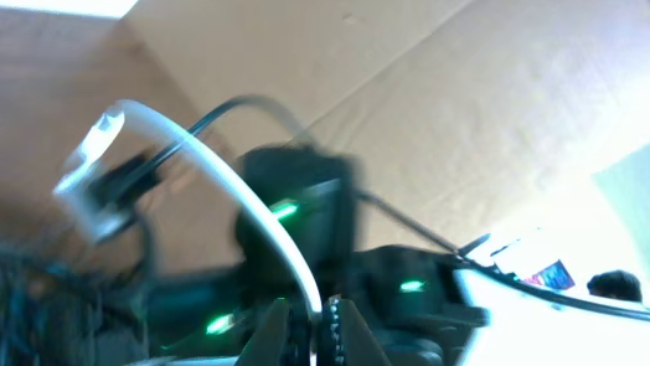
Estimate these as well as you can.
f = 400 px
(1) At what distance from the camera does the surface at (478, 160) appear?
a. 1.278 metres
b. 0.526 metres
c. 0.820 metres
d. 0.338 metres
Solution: c. 0.820 metres
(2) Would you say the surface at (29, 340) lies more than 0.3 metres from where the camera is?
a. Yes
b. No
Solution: b. No
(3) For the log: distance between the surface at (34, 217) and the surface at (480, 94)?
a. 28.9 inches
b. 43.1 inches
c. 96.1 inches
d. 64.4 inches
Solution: a. 28.9 inches
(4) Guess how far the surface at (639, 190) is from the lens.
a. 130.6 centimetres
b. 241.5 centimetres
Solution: a. 130.6 centimetres
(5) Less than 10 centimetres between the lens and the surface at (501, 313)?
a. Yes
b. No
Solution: b. No
